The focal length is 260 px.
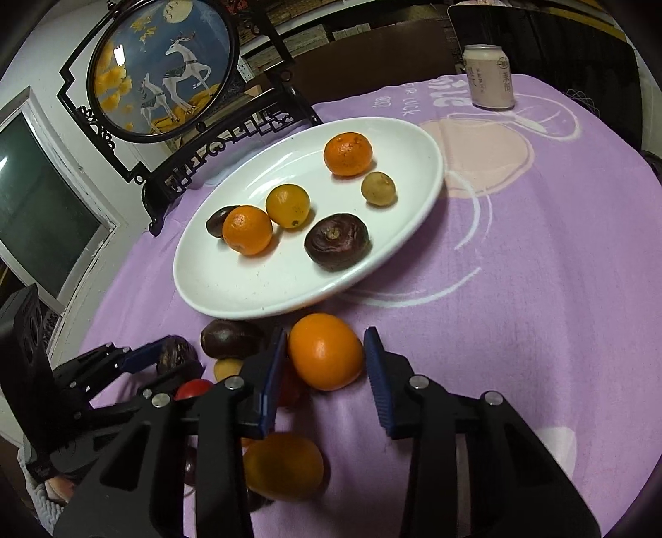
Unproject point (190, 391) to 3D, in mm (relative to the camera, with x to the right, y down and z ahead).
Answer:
(-81, 72, 123)

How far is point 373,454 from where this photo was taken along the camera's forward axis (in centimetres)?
9.4

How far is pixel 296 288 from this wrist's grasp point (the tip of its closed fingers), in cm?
5.0

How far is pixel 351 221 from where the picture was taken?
15.5 centimetres

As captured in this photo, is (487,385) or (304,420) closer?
(487,385)

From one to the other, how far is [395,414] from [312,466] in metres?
0.05

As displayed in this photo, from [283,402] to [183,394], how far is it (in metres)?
0.06

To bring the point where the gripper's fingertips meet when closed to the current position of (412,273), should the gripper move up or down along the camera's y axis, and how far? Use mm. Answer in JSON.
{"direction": "up", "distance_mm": 35}

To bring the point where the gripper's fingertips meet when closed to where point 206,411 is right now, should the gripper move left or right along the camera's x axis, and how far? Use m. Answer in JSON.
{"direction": "left", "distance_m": 0.038}

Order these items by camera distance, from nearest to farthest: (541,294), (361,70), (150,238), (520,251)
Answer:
(541,294) < (520,251) < (150,238) < (361,70)

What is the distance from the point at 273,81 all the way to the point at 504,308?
45.8 cm

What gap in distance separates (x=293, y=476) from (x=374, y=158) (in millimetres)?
252

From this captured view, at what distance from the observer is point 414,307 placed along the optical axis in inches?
5.30

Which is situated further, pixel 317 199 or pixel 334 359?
pixel 317 199

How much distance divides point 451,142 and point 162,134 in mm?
468

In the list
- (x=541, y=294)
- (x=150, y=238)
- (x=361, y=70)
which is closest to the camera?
(x=541, y=294)

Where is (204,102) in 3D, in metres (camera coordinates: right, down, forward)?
(-0.217, -0.296, 0.338)

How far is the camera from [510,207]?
139 millimetres

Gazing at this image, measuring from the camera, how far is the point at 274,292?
0.568ft

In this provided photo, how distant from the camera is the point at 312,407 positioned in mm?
121

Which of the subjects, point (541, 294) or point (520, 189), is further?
point (520, 189)

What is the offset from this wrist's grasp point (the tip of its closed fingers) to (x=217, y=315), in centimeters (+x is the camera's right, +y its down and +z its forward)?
(-6.6, -0.9, 1.0)

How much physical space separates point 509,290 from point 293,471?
13.6 centimetres

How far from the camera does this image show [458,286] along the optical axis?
129 millimetres

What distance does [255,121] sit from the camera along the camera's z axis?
0.40 meters

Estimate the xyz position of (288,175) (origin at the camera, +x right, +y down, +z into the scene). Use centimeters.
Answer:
(-4.6, -11.1, 28.2)

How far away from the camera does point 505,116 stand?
0.21 metres
